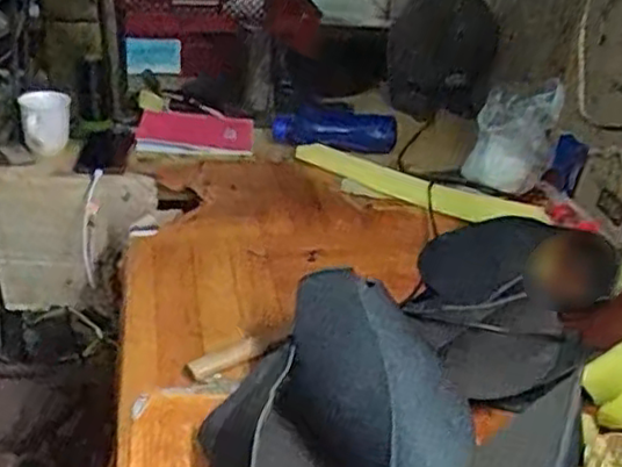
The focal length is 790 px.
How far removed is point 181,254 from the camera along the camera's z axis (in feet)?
3.421

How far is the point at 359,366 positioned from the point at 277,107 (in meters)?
0.904

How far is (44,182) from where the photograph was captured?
121.3 cm

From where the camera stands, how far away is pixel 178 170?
130.0cm

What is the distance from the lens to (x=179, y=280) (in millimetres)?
995

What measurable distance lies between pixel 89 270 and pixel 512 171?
0.689 m

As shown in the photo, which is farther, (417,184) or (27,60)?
(27,60)

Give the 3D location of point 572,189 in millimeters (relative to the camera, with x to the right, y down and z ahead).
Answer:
(388, -65, 1179)

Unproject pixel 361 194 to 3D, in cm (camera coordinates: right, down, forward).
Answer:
(7.8, -6.0, 121.9)

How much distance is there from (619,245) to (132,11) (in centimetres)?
140.6

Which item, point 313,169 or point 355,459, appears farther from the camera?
point 313,169

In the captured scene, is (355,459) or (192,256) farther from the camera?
(192,256)

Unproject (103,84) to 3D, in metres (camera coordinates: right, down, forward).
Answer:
(-0.392, -0.282, 1.472)

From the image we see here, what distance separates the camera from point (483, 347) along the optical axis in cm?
79.7

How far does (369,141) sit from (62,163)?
511 millimetres

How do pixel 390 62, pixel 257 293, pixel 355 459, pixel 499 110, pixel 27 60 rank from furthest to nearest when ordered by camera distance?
pixel 390 62 > pixel 27 60 > pixel 499 110 > pixel 257 293 > pixel 355 459

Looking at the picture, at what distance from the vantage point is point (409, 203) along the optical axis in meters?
1.179

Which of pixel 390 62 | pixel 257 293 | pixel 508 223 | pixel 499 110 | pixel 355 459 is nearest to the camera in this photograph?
pixel 355 459

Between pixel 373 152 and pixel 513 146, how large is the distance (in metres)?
0.234

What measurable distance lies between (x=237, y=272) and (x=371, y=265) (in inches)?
7.05

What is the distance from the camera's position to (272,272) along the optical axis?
996 mm

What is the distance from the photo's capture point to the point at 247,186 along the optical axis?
4.027 feet

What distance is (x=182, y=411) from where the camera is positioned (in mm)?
771
